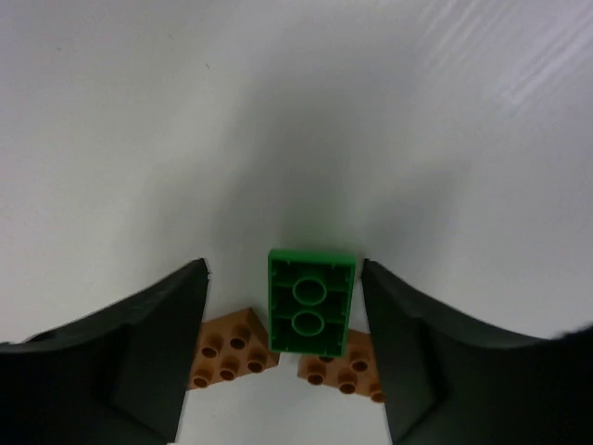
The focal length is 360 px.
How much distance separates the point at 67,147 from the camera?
0.14 metres

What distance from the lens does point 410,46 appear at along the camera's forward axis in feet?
0.38

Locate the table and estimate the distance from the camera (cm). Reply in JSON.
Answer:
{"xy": [278, 111], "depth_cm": 13.0}

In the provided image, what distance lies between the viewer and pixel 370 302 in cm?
13.0

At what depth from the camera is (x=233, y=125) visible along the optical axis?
0.438 ft

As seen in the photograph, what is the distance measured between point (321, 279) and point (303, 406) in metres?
0.10

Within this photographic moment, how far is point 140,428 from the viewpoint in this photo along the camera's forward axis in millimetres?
85

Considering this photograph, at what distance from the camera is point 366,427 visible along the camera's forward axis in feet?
0.67

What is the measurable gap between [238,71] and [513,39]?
0.09 m

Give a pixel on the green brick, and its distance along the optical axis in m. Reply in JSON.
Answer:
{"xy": [310, 313], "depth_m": 0.149}

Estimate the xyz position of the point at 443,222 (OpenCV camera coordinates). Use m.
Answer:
(0.057, 0.000, 0.143)

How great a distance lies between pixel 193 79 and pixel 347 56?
2.14 inches

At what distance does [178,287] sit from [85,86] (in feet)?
0.28

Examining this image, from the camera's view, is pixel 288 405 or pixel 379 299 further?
pixel 288 405

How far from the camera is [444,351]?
0.211 ft

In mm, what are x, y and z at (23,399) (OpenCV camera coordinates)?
(-41, 26, 54)

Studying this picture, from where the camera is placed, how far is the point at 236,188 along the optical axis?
0.476ft

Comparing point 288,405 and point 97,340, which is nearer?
point 97,340

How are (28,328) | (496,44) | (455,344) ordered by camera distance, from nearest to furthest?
(455,344) → (496,44) → (28,328)
